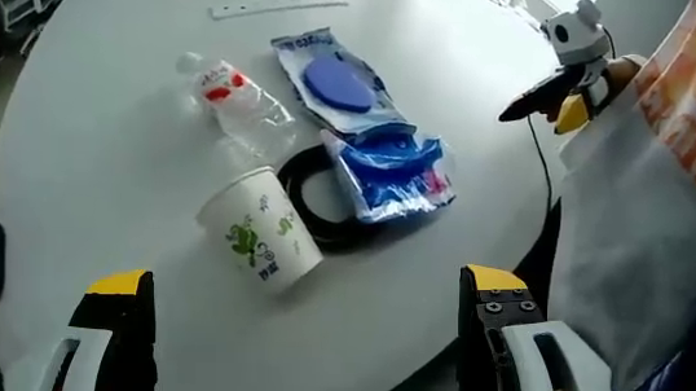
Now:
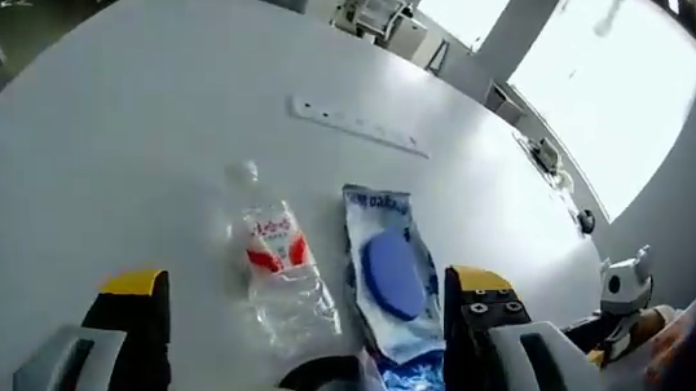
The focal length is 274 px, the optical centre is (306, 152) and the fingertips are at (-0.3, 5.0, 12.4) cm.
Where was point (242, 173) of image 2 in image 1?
[188, 62]
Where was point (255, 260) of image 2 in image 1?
[212, 98]
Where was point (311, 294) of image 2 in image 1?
[269, 110]
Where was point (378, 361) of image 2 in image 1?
[342, 140]
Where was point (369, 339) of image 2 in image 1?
[326, 126]
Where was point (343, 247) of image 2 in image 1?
[285, 79]
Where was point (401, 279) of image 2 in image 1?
[344, 85]
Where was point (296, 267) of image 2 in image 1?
[240, 88]
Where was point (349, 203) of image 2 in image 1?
[280, 51]
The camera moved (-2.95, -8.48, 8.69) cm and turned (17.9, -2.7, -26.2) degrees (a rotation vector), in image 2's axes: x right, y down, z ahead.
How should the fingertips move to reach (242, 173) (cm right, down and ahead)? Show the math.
Match in image 1: (188, 62)
Lens distortion: too large to triangulate
Depth by eye ≈ 24.5 cm
Right of the camera ≈ -5.9 cm
Down from the camera ≈ 1.9 cm
From the fingertips = (right, down, depth) - fingertips = (-5.9, 1.9, 24.5) - (-0.3, 5.0, 12.4) = (-5.6, -3.1, 12.1) cm
Between the fingers? no
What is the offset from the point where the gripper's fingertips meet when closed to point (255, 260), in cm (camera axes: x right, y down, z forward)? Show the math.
Match in image 1: (212, 98)
Lens distortion: too large to triangulate
Depth by eye ≈ 18.2 cm
Right of the camera ≈ -3.7 cm
Down from the camera ≈ 7.7 cm
From the fingertips = (right, down, depth) - fingertips = (-3.7, 7.7, 18.2) - (-0.3, 5.0, 12.4) = (-3.4, 2.7, 5.8) cm
Between the fingers? no
